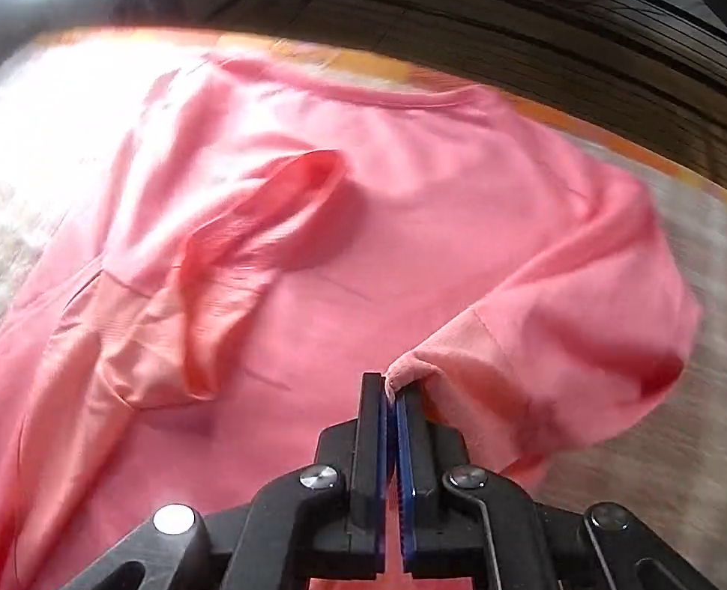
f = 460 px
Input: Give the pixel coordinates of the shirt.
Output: (x=378, y=224)
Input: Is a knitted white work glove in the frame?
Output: no
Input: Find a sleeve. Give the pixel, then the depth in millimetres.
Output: (x=528, y=344), 142 mm
